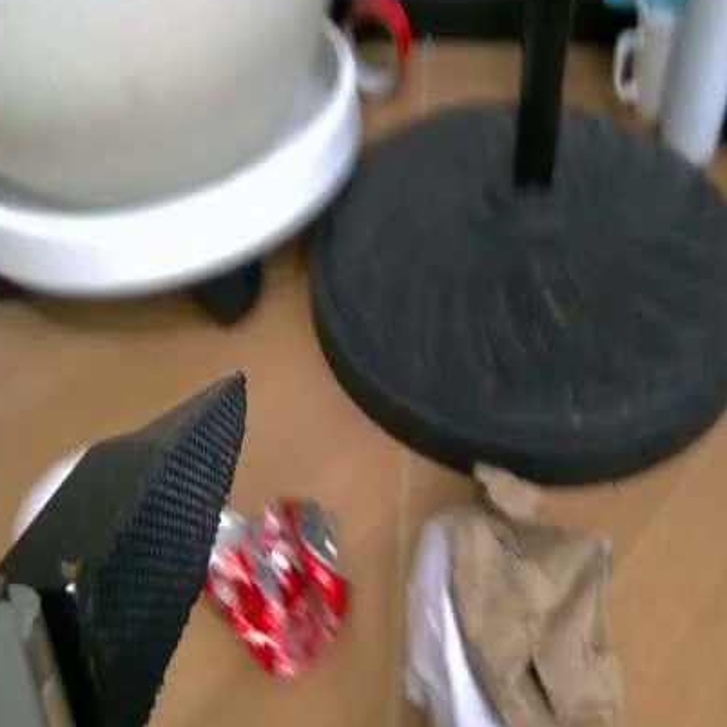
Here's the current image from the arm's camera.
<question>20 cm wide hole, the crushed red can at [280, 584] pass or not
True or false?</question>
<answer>True.</answer>
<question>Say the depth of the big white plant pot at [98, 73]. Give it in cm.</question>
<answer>Around 42.0 cm.</answer>
